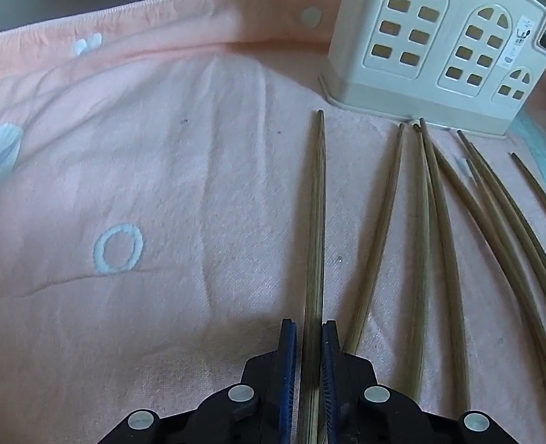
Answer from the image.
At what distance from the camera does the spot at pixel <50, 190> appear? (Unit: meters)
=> 0.155 m.
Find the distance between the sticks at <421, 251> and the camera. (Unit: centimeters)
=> 15.4 cm.
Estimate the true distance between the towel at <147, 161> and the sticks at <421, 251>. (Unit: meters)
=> 0.158 m.
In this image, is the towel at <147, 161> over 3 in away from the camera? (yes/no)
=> Yes.
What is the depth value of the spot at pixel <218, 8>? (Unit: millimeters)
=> 251 mm.
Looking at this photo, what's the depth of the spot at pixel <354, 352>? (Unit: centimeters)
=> 11.8 cm.
